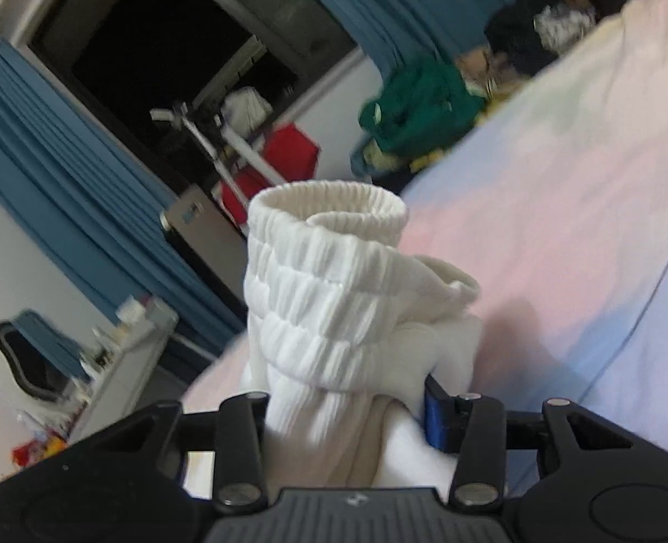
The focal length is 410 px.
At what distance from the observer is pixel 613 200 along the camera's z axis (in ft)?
1.056

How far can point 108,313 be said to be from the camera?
6.567ft

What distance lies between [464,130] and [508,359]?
3.230 feet

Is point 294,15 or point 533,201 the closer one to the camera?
point 533,201

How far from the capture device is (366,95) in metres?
1.587

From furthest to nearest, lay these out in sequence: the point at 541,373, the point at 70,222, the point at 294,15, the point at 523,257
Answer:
the point at 70,222
the point at 294,15
the point at 523,257
the point at 541,373

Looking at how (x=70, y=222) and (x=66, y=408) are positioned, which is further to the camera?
(x=70, y=222)

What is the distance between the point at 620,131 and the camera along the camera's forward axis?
36.2 centimetres

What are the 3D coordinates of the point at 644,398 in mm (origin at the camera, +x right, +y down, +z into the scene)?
(197, 80, 193)

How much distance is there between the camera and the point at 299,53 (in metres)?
1.619

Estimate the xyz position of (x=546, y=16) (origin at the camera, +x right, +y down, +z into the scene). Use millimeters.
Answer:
(771, -970, 1142)

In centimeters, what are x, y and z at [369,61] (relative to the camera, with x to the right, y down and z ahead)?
(13.5, -87.7, 152.6)

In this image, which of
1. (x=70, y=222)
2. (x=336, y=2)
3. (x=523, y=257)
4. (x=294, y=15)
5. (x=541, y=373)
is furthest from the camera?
(x=70, y=222)

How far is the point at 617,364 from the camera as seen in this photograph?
223 mm

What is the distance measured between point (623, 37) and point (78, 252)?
7.654 feet

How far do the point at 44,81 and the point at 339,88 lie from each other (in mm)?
1482

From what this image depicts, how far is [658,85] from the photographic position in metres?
0.341

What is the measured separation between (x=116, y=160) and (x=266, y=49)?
87.0 centimetres

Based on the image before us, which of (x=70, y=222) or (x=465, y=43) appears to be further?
(x=70, y=222)

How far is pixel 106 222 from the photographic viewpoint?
179.9cm

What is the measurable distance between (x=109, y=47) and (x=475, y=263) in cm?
212.6

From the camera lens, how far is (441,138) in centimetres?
114.9

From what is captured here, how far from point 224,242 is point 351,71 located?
0.889m
